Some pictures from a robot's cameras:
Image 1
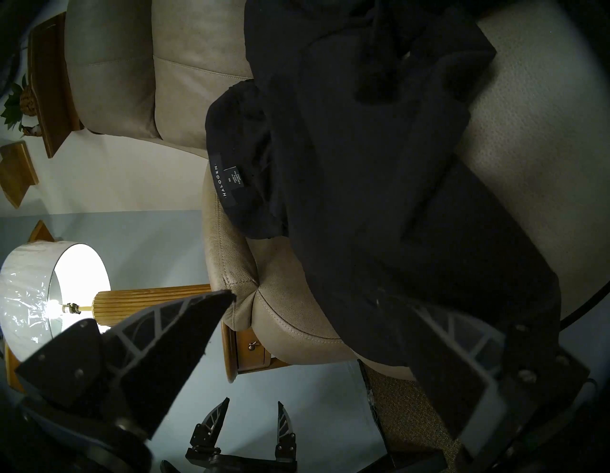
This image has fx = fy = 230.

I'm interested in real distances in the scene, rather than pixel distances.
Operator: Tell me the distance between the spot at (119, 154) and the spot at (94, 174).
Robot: Approx. 22.3 cm
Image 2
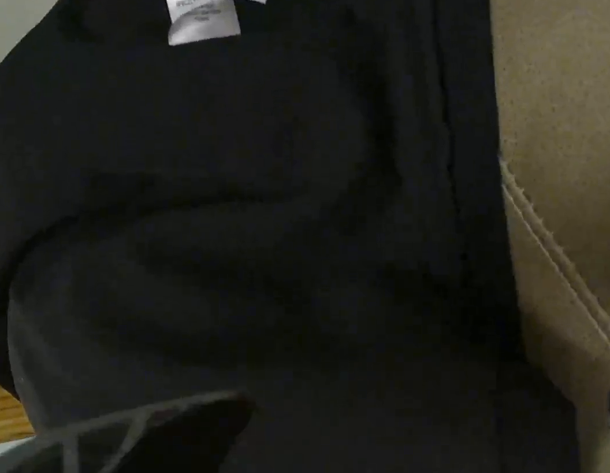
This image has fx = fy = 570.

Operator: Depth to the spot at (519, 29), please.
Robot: Approx. 14.7 cm
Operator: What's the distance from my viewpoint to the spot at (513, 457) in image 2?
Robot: Approx. 15.1 cm
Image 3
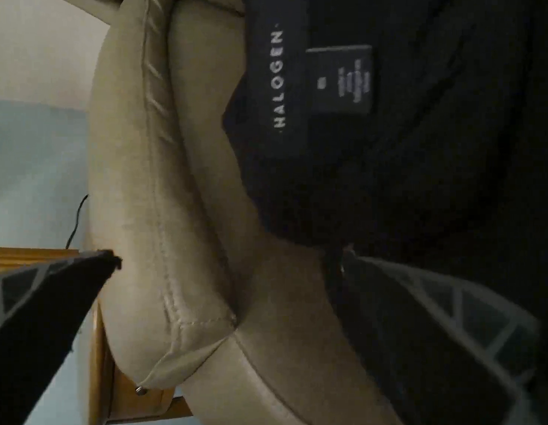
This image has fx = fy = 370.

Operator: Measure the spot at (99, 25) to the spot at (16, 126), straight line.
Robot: Approx. 49.3 cm
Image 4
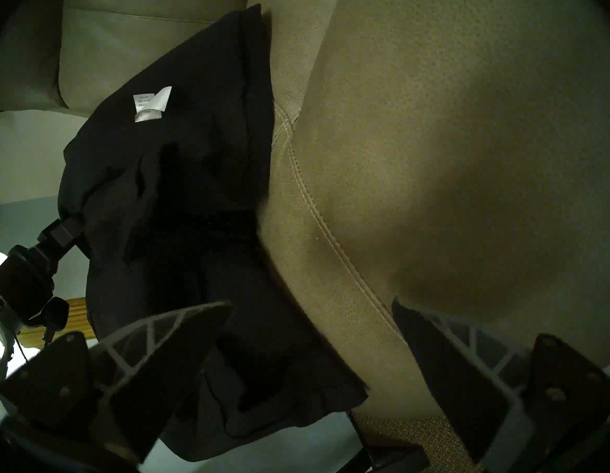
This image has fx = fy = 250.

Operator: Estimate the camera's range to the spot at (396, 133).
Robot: Approx. 10.4 cm
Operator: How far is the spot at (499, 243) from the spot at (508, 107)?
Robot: Approx. 4.7 cm
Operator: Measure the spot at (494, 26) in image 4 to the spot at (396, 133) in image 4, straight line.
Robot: Approx. 5.3 cm
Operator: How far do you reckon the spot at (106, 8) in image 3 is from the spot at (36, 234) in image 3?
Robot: Approx. 79.9 cm
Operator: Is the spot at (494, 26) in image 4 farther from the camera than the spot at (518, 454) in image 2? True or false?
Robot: False
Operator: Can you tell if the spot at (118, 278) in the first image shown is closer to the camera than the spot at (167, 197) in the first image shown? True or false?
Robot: True
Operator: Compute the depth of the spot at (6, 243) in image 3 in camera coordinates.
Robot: Approx. 95.1 cm
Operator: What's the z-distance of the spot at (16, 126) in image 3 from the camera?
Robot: Approx. 113.8 cm
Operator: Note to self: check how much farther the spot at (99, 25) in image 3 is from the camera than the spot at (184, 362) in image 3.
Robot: Approx. 77.0 cm
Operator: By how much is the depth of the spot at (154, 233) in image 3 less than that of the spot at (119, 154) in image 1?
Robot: 88.7 cm
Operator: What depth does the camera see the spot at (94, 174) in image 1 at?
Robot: Approx. 114.8 cm
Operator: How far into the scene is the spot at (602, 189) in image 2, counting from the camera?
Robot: Approx. 12.9 cm
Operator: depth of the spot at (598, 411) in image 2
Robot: Approx. 14.6 cm
